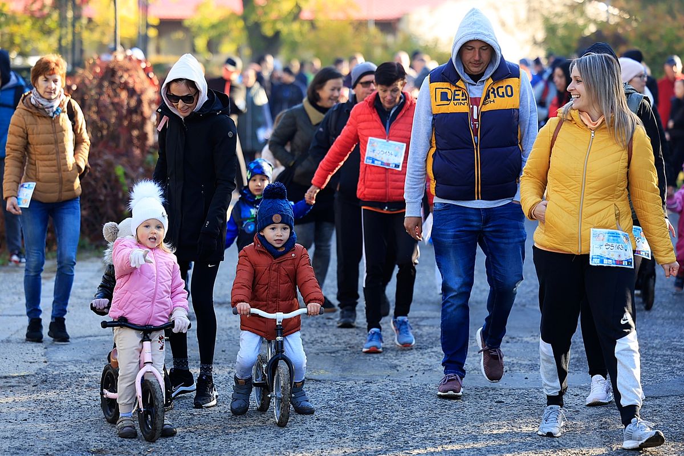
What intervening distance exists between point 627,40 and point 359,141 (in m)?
29.6

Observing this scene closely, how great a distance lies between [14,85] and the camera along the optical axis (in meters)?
20.2

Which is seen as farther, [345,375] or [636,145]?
[345,375]

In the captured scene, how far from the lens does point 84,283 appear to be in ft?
64.8

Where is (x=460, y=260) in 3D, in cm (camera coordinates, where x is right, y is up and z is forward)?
(71, -20, 1230)

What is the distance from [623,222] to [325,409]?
2321 mm

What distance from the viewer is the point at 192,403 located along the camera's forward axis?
39.5 feet

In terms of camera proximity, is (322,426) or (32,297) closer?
(322,426)

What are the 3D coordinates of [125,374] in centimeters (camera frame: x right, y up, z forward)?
(-114, -77, 1077)

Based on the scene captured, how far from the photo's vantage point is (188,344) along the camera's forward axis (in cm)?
1524

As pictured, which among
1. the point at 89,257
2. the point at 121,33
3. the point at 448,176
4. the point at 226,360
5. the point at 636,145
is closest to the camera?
the point at 636,145

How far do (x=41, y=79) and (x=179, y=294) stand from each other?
4.23 meters

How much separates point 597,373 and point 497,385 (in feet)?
3.30

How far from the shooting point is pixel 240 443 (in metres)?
10.5

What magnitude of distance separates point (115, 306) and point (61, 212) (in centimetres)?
444

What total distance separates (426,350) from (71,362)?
260cm

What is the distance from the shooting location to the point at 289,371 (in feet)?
36.6

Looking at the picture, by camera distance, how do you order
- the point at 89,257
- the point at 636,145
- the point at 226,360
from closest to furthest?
the point at 636,145 < the point at 226,360 < the point at 89,257

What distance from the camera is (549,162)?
10.6 metres

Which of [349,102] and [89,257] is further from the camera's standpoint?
[89,257]

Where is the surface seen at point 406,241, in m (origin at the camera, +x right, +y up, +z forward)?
(0.47, -0.10, 14.91)

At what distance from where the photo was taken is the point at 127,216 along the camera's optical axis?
933 inches

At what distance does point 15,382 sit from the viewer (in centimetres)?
1289
